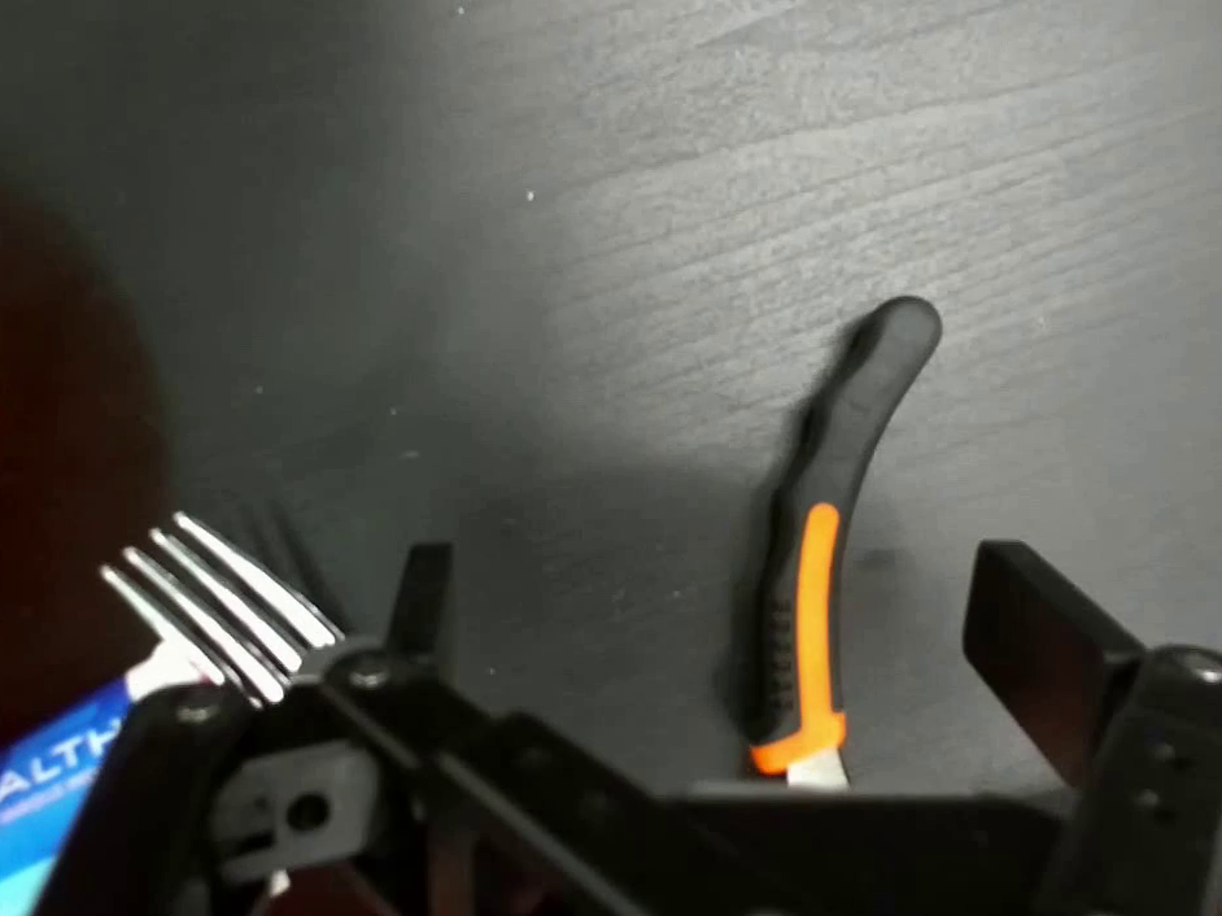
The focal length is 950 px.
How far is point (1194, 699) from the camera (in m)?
0.109
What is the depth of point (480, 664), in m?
0.189
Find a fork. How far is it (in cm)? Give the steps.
Position in the image: (218, 607)
Edge pixels: (180, 649), (258, 561)
Span in pixels = sqrt((258 - 180)^2 + (649 - 561)^2) = 118 px
True span ≈ 2.2 cm
Depth = focal length * true span / span in pixels = 950 * 2.2 / 118 = 17.7 cm
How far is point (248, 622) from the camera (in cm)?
17.9
